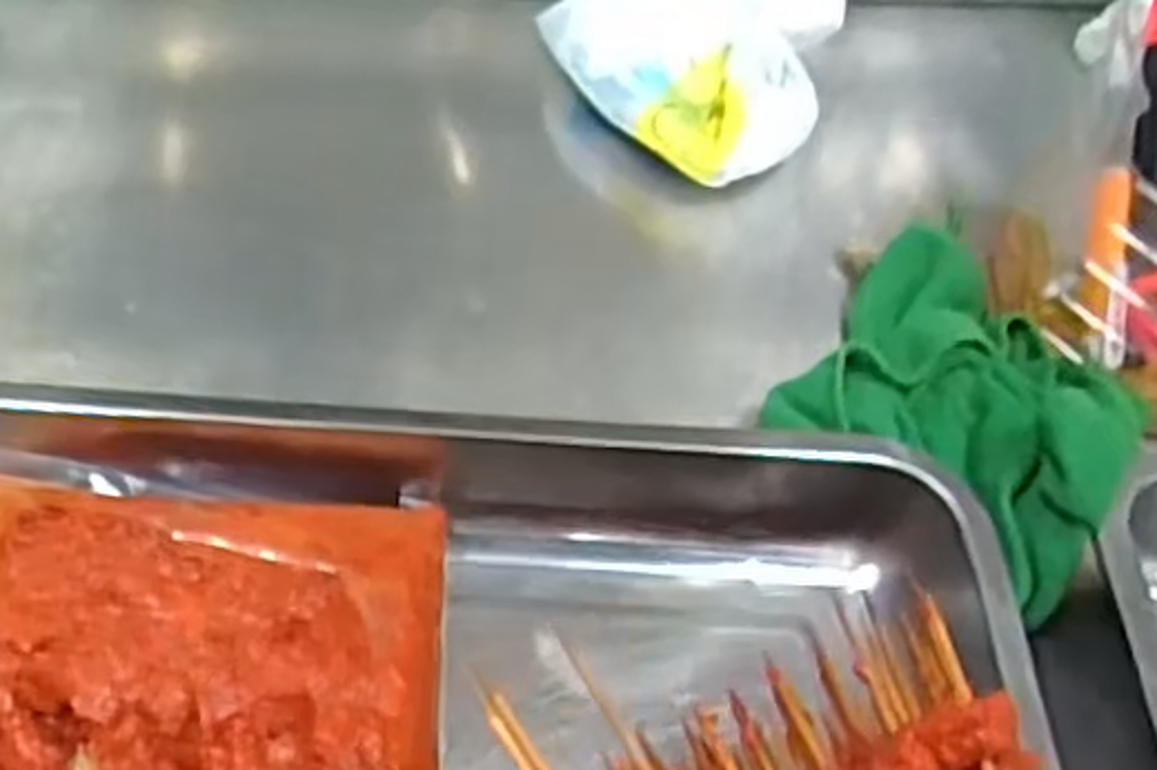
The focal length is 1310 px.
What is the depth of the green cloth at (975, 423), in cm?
50.2
